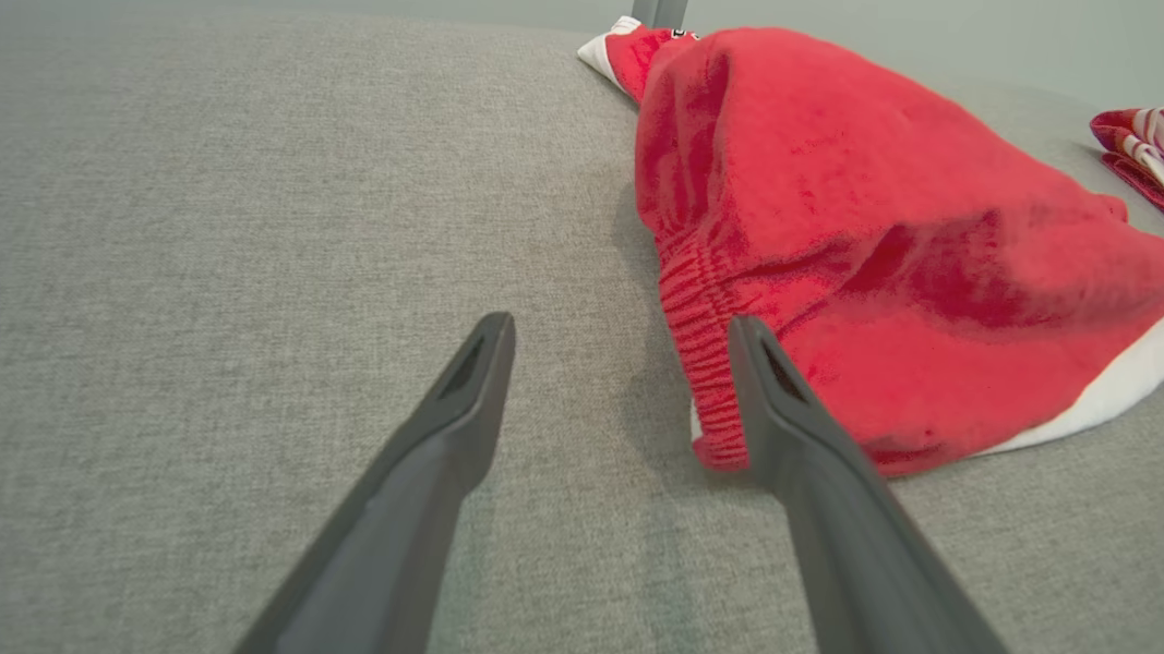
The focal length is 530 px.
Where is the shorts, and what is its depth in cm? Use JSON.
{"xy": [882, 245], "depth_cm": 14.8}
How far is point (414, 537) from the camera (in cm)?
6.6
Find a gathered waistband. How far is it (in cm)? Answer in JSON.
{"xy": [704, 363], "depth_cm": 13.5}
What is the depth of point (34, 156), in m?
0.186
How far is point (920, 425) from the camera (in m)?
0.149
